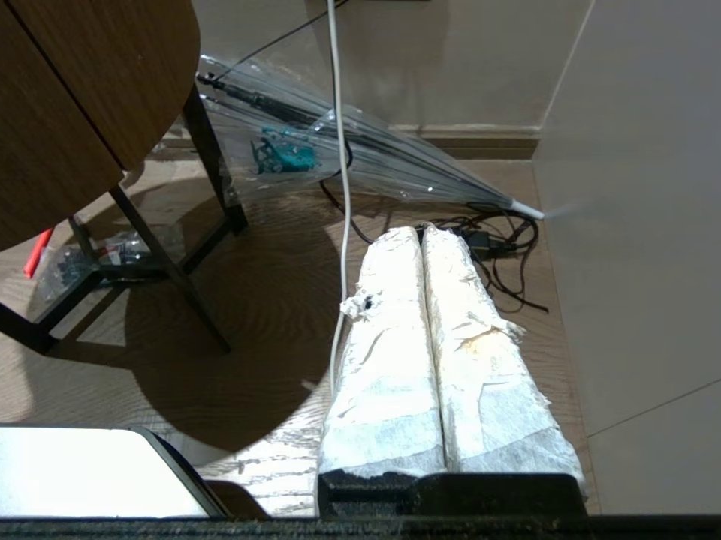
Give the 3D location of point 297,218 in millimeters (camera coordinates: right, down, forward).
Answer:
(-117, -95, 900)

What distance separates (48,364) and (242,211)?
0.380 meters

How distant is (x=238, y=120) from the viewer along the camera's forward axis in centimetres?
76.1

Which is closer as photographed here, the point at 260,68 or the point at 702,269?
the point at 702,269

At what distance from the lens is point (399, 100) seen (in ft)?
2.576

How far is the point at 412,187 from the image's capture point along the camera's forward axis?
82.3 centimetres

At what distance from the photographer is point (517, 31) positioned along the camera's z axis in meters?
0.659

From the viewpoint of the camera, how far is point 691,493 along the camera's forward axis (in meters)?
0.395

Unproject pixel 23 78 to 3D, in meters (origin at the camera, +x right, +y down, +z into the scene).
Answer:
(-0.189, -0.108, 0.274)

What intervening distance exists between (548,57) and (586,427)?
0.523 metres

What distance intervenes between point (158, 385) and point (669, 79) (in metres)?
0.754

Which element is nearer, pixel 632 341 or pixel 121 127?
pixel 121 127

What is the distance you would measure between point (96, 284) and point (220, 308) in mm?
198

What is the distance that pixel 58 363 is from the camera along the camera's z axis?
2.430 ft

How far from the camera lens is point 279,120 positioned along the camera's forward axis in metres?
0.765

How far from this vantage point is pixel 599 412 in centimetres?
56.9

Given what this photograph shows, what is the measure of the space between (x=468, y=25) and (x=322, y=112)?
0.831ft

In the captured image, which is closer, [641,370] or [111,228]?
[641,370]

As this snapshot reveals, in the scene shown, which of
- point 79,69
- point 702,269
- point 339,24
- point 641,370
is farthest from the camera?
point 339,24

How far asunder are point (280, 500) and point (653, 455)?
1.566ft

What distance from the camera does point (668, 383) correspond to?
428mm

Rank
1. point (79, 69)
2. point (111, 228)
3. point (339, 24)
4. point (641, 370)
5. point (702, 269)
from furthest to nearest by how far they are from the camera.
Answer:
point (111, 228) > point (339, 24) > point (641, 370) > point (702, 269) > point (79, 69)

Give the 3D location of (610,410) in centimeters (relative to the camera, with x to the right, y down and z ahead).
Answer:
(29.1, 16.4, 54.3)
